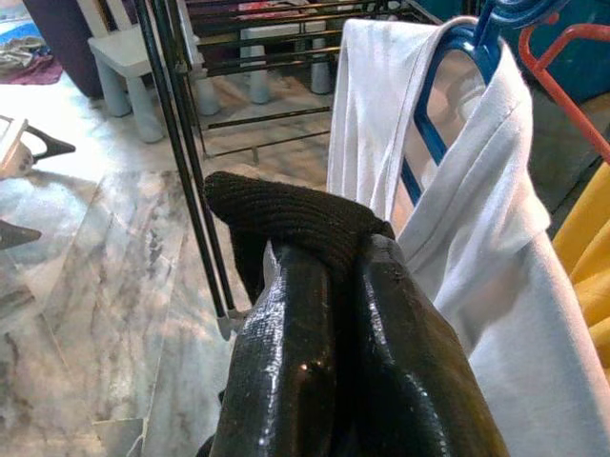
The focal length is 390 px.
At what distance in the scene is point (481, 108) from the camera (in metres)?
0.14

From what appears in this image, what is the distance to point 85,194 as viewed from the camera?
3.970 feet

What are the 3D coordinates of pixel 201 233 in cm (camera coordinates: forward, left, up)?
(76.1, 20.6, -1.1)

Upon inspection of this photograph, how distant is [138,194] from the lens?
121.0cm

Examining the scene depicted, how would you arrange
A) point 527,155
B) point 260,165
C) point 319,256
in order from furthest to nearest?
1. point 260,165
2. point 527,155
3. point 319,256

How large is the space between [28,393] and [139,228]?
47.2 cm

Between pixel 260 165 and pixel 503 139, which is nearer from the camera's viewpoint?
pixel 503 139

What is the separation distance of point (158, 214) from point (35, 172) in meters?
0.49

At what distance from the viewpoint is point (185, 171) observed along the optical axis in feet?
2.28

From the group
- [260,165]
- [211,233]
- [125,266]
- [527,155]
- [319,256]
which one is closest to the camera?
[319,256]

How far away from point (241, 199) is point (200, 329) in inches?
35.07

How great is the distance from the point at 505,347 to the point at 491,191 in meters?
0.07

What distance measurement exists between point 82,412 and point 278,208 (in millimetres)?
924

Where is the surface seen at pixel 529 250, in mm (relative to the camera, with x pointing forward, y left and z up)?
(144, -83, -9)

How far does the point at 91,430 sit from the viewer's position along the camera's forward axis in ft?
2.53

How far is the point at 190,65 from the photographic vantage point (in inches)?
26.14

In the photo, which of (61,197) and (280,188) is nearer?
(280,188)

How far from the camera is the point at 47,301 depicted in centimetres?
96.2

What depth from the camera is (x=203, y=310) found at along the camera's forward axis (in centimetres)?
94.5

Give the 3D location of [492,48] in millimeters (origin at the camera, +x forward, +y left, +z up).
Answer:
(151, -73, 71)

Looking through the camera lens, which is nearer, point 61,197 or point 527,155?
point 527,155

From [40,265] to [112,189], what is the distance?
1.007ft

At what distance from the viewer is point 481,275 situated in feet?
0.51
